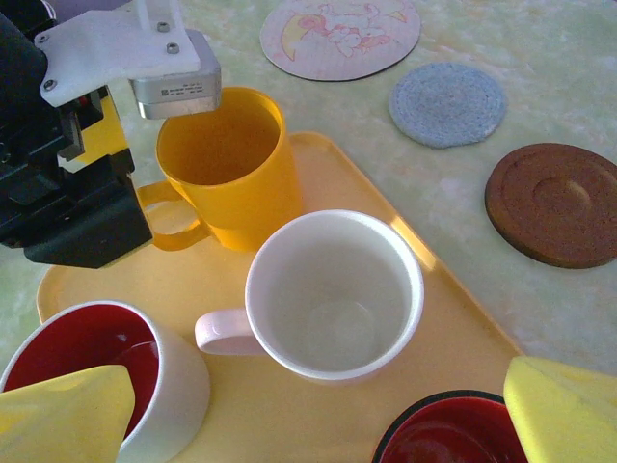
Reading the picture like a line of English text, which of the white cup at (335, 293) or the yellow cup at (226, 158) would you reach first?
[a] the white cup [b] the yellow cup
b
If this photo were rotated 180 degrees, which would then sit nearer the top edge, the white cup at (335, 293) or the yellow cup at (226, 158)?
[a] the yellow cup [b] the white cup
b
